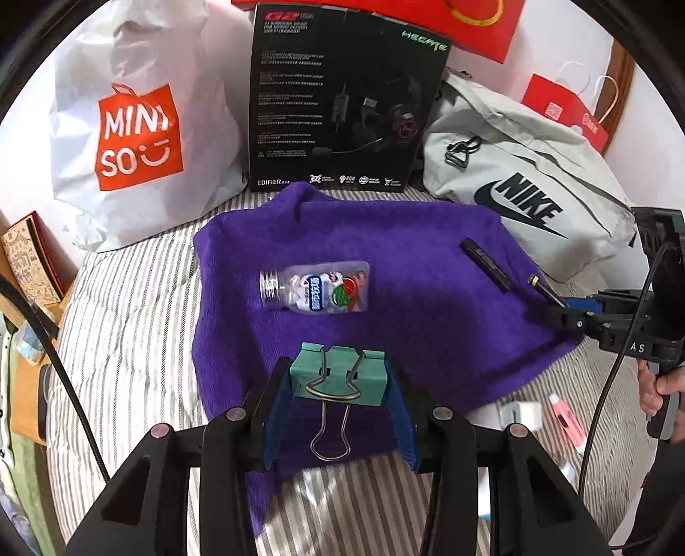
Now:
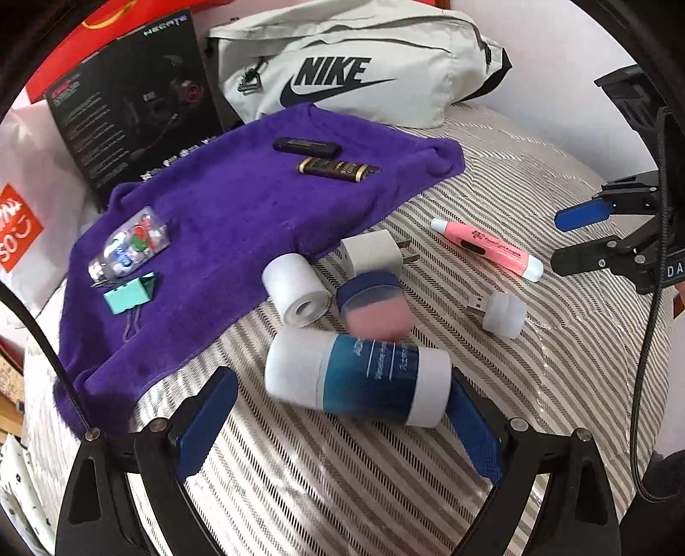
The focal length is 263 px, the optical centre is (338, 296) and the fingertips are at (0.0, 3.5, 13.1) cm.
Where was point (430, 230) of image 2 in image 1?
[547, 399]
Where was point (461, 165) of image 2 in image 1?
[576, 344]
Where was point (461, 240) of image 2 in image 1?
[559, 414]
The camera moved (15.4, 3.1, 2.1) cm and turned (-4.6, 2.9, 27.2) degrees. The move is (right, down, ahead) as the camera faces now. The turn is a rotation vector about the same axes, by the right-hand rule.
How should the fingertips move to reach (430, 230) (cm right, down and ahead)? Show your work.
Same point in image 1: (547, 399)
Lens distortion: too large to triangulate
Depth: about 18.2 cm
Right of the camera: about 6.8 cm
Down from the camera: about -4.9 cm
Offset = (right, down, depth) - fingertips = (6.8, -4.9, 18.2) - (0.0, 3.5, 13.1) = (6.8, -8.4, 5.1) cm
Between the fingers? no
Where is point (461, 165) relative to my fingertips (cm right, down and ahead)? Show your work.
Same point in image 1: (576, 344)
Lens distortion: too large to triangulate
Depth: about 21.3 cm
Right of the camera: about 12.0 cm
Down from the camera: about -12.8 cm
Offset = (right, down, depth) - fingertips = (12.0, -12.8, 21.3) - (0.0, 3.5, 13.1) = (12.0, -16.3, 8.2) cm
Between the fingers? no
